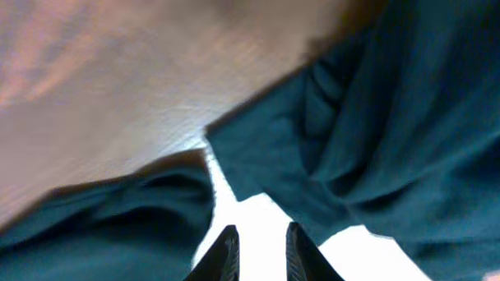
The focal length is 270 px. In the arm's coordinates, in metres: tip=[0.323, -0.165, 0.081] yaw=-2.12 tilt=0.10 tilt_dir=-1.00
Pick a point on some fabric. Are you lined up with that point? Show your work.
Fabric: pixel (107, 241)
Spot straight below the gripper: (255, 151)
Error right in the image ~ -0.111 m
Error up in the image ~ -0.068 m
Image right, in the arm's axes = (cos(yaw), sin(yaw)) = (cos(-2.12), sin(-2.12)) = (-0.522, -0.853)
Image up, in the arm's axes = (-sin(yaw), cos(yaw)) = (0.853, -0.522)
Move = error right * image right + error up * image up = -0.111 * (-0.522, -0.853) + (-0.068) * (0.853, -0.522) = (0.000, 0.130) m
Goal = tip + move = (0.323, -0.165) + (0.000, 0.130) = (0.323, -0.035) m
Length of the move = sqrt(0.000**2 + 0.130**2) = 0.130 m
Lined up (within 0.02 m)? 0.130 >= 0.02, so no
